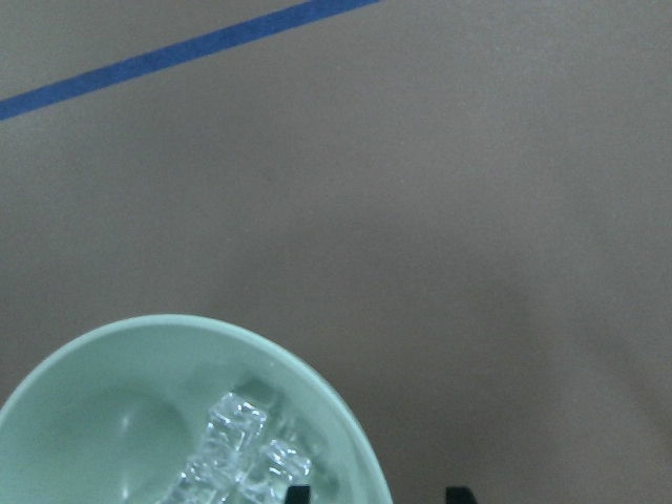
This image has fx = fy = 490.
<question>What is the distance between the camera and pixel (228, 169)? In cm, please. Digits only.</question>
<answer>20.9</answer>
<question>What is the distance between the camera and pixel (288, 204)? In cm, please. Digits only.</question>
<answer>20.3</answer>
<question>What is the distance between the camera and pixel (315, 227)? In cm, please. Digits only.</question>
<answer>20.0</answer>
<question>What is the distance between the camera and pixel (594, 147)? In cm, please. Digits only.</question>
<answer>18.4</answer>
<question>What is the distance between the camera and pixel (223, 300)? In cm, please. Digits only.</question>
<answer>20.4</answer>
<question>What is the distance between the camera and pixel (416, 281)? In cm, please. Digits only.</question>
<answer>19.1</answer>
